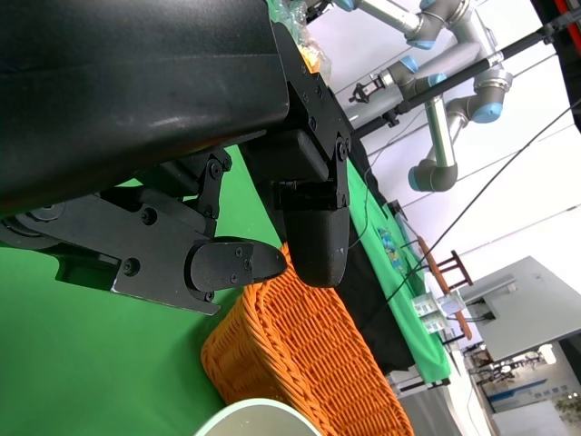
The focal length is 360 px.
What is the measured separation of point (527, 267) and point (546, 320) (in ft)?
0.91

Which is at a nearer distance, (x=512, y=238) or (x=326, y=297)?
(x=326, y=297)

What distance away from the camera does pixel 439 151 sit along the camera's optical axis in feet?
4.38

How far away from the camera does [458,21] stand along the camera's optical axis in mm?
1354

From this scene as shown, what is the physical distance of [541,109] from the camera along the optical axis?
62.95 inches

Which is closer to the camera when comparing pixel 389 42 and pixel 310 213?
pixel 310 213

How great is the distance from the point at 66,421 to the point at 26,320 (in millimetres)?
60

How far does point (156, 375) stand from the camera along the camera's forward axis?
0.838 feet

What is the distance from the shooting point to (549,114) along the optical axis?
1.60 meters

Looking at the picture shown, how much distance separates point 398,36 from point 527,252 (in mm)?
1227

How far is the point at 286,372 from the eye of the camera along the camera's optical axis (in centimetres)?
24.2

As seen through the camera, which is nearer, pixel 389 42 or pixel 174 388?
pixel 174 388

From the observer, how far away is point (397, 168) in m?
1.79

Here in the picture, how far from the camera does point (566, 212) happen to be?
1.70m

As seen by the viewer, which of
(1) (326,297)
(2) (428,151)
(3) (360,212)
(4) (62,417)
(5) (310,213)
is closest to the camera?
(5) (310,213)

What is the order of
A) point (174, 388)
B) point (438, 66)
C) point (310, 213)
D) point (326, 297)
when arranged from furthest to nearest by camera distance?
point (438, 66)
point (326, 297)
point (174, 388)
point (310, 213)

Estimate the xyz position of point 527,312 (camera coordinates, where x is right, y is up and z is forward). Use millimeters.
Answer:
(789, -316, 1201)

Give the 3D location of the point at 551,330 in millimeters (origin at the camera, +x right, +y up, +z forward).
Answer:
(798, -347, 1100)

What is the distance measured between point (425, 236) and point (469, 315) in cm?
58.9

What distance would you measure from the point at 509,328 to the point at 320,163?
1.35m

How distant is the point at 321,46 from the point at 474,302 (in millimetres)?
1266

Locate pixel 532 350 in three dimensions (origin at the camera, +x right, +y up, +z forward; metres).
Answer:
(0.743, -0.412, 1.108)

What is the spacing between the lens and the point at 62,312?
0.22 metres
